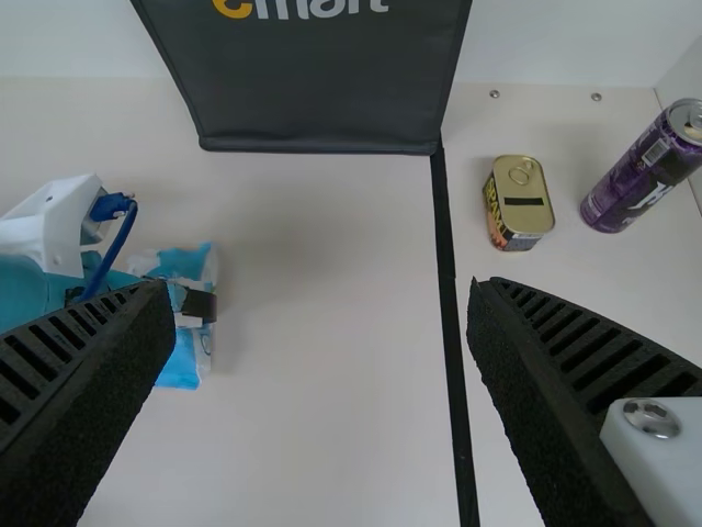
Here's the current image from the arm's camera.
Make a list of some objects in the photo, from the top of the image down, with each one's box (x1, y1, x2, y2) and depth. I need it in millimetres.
1. black emart bag: [132, 0, 471, 154], 447 mm
2. purple beverage can: [580, 99, 702, 233], 371 mm
3. rectangular metal food can: [483, 155, 555, 251], 470 mm
4. blue plastic packet: [127, 243, 217, 390], 390 mm

